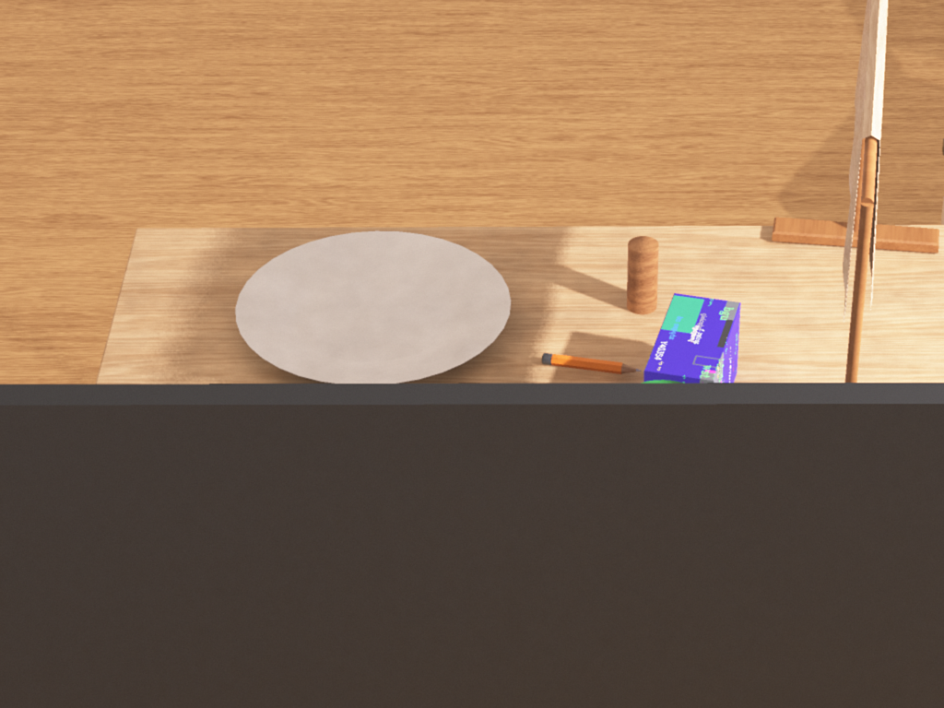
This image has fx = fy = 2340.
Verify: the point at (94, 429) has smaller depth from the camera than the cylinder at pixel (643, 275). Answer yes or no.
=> yes
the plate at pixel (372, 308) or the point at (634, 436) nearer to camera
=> point at (634, 436)
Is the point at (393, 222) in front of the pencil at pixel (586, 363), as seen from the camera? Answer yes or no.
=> no
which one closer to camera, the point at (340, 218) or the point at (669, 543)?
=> point at (669, 543)
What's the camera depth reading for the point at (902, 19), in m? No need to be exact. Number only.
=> 4.7
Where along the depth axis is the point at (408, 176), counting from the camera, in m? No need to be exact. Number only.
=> 4.2
